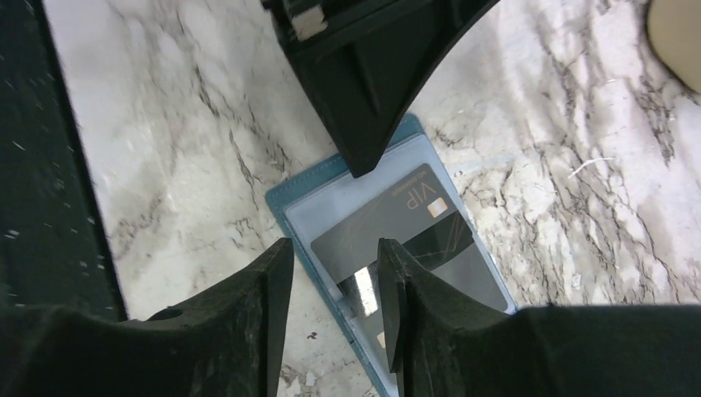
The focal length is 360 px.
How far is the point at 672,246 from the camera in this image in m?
0.26

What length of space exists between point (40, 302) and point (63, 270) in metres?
0.02

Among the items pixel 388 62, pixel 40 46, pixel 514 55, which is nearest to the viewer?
pixel 388 62

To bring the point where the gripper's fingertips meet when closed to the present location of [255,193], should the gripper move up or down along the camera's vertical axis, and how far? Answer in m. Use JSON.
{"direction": "up", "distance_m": 0.023}

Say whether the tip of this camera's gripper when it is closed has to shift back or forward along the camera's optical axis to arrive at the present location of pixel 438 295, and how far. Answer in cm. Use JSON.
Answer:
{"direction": "back", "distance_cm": 6.4}

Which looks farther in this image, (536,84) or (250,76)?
(536,84)

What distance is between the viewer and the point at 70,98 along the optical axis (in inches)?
7.45

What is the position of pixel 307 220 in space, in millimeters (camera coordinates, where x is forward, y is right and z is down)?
(209, -27, 11)

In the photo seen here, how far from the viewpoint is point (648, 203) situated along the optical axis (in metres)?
0.26

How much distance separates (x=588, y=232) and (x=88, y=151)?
31.7cm

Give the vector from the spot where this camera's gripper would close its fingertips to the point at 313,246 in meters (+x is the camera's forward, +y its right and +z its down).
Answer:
(0.060, -0.016, 0.008)

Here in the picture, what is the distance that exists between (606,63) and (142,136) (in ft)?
1.03

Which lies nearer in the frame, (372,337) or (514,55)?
(372,337)

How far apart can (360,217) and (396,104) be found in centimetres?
7.5

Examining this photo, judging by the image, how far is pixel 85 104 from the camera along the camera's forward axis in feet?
0.62

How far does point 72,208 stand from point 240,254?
90 millimetres

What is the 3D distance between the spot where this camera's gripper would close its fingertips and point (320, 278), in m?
0.07

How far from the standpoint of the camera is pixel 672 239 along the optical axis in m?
0.27

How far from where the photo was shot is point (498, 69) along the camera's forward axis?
0.24 meters

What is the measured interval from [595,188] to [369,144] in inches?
7.20

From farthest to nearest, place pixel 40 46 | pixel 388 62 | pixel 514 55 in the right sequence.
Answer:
pixel 514 55
pixel 40 46
pixel 388 62

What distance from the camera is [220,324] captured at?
0.220ft

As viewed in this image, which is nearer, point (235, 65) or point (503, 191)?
point (235, 65)

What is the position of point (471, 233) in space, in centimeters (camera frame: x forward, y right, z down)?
(22.5, 7.4, 2.0)

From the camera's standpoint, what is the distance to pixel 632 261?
257 millimetres

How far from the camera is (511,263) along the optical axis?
237mm

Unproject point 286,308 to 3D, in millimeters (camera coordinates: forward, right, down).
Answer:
(133, -25, 40)
